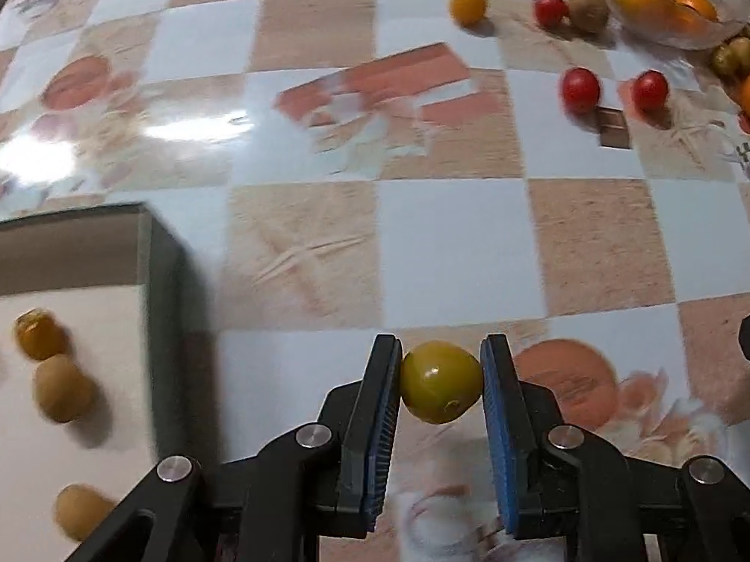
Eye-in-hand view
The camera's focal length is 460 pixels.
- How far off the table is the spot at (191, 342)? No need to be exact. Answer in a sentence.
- Measured up from the table, the spot at (191, 342) is at 0 in.
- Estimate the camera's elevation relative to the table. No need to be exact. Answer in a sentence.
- The lens's height over the table is 7 in.
